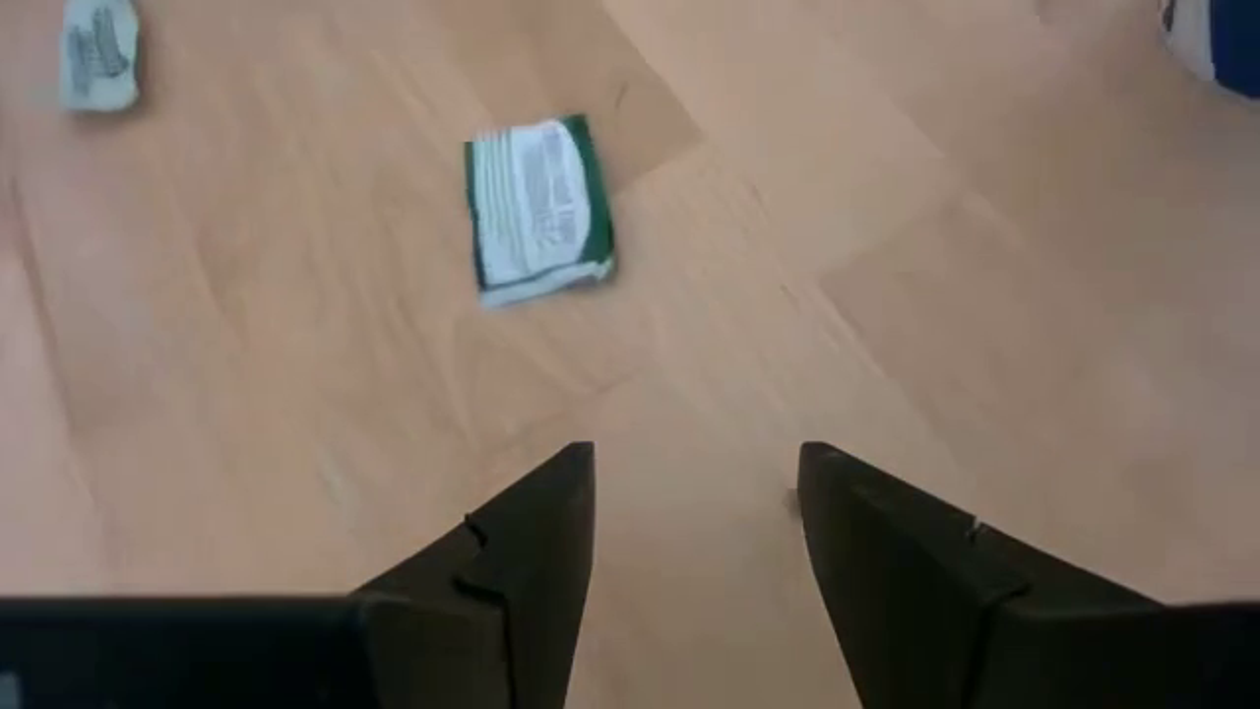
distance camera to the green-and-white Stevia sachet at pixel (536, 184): 17 centimetres.
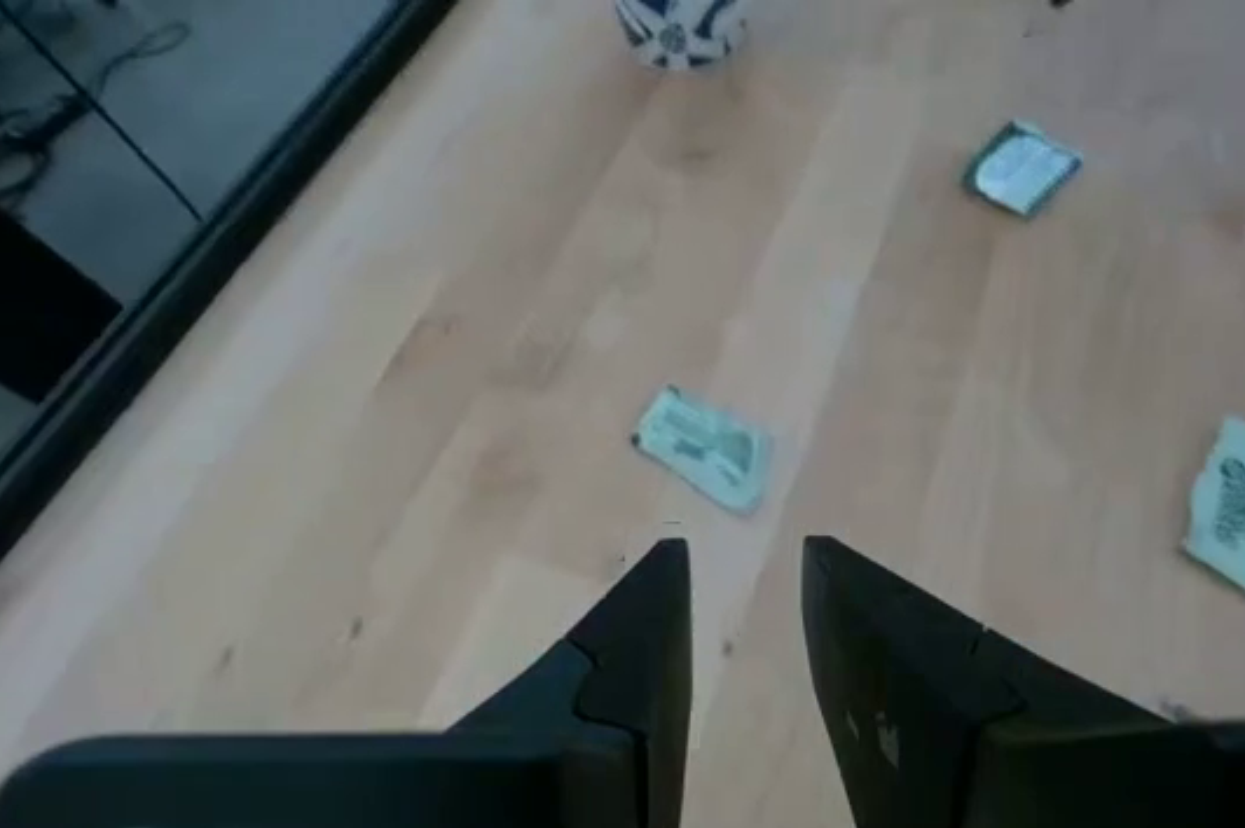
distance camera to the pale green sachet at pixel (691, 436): 30 centimetres.
